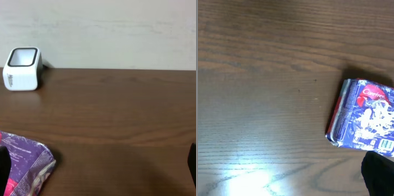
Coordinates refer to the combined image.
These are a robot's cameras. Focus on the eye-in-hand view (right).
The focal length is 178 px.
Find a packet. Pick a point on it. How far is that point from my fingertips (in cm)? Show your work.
Where the fingertips would meet: pixel (275, 160), depth ≈ 9.5 cm
Packet: pixel (369, 121), depth ≈ 29.0 cm
Ahead = object depth - fingertip depth = 29.0 - 9.5 = 19.5 cm
Right of the fingertips ≈ 15.3 cm
Down from the fingertips ≈ 0.4 cm
Total distance = √(ahead² + right² + down²) = √(19.5² + 15.3² + 0.4²) = 24.8 cm
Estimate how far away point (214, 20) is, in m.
0.290
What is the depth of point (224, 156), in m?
0.311
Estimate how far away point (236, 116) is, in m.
0.310
